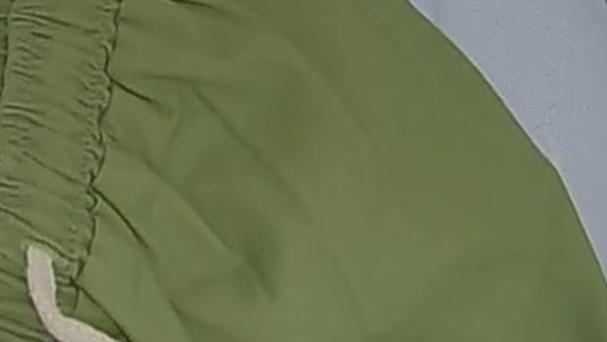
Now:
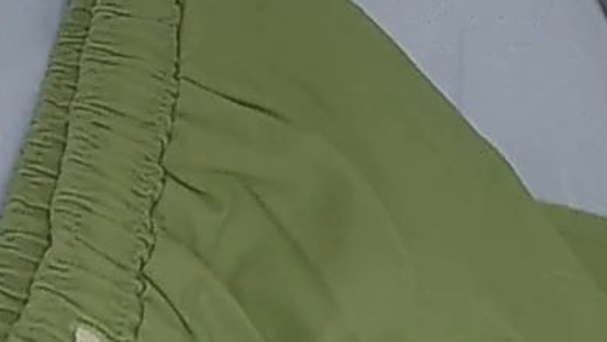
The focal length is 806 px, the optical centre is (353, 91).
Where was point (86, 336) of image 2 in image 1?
[38, 254]
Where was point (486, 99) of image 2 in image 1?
[464, 41]
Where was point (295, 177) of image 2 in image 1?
[259, 98]
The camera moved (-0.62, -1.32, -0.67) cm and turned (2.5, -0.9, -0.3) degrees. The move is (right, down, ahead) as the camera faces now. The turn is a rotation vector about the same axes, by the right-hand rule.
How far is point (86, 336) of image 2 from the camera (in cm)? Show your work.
In image 1: (38, 254)
Lens distortion: too large to triangulate
Depth ≈ 18.3 cm
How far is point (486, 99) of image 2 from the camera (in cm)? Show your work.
In image 1: (464, 41)
Lens distortion: small
With the camera's turn undone = (464, 41) rotated by (-2.5, 0.9, 0.3) degrees = (477, 77)
Parallax in y = 77 - 99 = -22 px
Pixels from centre = 77 - 91 = -14 px
Depth = (focal length · move down - pixels from centre · move ahead) / parallax = (806 · (-1.32) - (-14) · (-0.67)) / (-22) = (-1063.92 - 9.38) / (-22) = -1073.3 / (-22) = 48.8 cm
